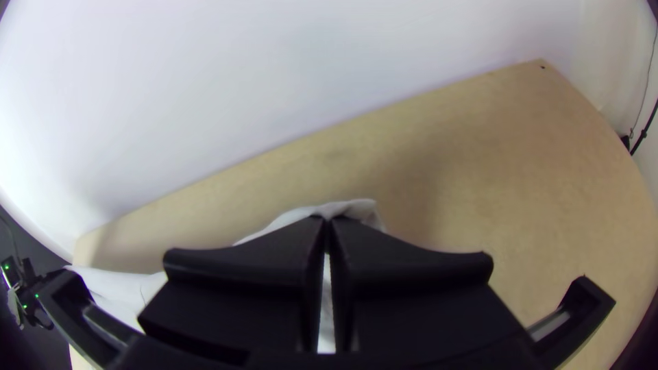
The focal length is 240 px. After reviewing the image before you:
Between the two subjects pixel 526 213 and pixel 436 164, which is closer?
pixel 526 213

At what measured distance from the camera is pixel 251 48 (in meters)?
0.20

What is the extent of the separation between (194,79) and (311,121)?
14.3 cm

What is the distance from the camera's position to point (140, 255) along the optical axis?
23.2 centimetres

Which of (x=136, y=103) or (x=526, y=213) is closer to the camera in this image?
(x=526, y=213)

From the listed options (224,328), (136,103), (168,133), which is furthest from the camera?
(168,133)

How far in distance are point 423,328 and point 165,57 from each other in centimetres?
26.7

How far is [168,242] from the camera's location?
0.748ft

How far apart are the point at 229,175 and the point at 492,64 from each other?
37.2cm

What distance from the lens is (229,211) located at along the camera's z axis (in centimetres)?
22.6

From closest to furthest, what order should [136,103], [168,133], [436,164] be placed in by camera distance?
[436,164]
[136,103]
[168,133]

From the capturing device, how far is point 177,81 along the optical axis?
0.664ft

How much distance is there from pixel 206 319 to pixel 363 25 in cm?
23.8

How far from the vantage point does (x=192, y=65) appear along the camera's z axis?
19.6cm

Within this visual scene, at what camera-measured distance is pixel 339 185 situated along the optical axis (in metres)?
0.20

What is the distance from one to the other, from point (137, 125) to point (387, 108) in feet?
0.99

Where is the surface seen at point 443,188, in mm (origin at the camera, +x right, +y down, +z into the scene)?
(88, 25, 165)

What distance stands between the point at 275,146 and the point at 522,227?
0.27m

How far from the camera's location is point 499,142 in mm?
167

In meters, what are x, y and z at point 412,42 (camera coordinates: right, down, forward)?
(0.091, -0.122, 0.220)

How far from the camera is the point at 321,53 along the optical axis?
21.7cm

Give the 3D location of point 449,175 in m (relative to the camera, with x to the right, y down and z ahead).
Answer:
(0.097, 0.015, 0.169)

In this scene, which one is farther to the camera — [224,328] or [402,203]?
[402,203]
